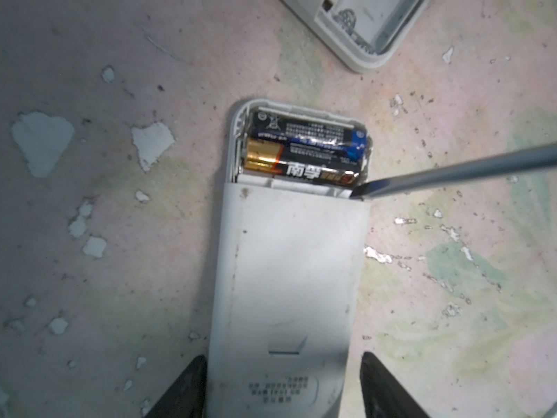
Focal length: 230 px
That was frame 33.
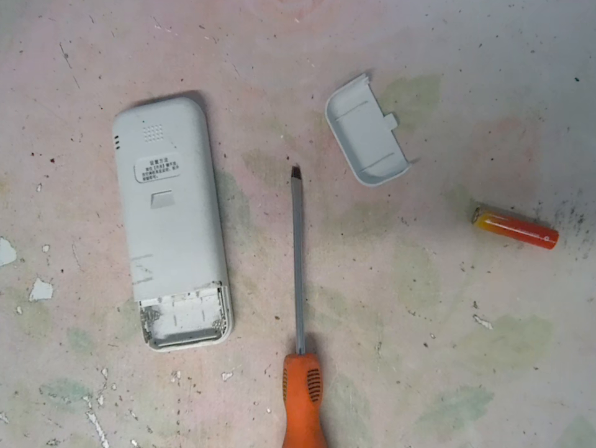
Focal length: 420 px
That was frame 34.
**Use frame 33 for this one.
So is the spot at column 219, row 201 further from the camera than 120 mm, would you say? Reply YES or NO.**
NO

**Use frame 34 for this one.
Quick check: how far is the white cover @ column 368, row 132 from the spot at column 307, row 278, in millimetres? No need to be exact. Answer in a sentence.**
The real-world distance between the white cover @ column 368, row 132 and the spot at column 307, row 278 is approximately 86 mm.

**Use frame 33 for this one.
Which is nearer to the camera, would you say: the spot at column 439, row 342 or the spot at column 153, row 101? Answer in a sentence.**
Looking at the spot at column 439, row 342 and the spot at column 153, row 101, the camera sits closer to the spot at column 153, row 101.

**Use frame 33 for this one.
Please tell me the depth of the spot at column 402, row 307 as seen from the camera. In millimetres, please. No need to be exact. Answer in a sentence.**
The range from the camera to the spot at column 402, row 307 is 107 mm.

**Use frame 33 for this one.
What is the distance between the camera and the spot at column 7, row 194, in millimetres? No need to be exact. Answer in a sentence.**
In camera coordinates, the spot at column 7, row 194 has a depth of 83 mm.

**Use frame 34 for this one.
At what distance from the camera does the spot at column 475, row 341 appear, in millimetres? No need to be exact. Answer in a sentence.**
The camera sees the spot at column 475, row 341 at a depth of 231 mm.

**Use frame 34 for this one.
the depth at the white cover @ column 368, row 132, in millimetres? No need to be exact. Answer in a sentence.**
The white cover @ column 368, row 132 has a depth from the camera of 245 mm.

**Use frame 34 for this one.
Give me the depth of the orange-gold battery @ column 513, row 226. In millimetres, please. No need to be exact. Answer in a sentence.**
Measured from the camera, the orange-gold battery @ column 513, row 226 is 224 mm away.

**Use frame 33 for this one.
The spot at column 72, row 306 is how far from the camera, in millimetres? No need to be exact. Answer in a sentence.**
The spot at column 72, row 306 appears at a camera distance of 87 mm.

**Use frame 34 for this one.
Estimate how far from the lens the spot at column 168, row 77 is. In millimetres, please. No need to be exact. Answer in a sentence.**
The range from the camera to the spot at column 168, row 77 is 264 mm.

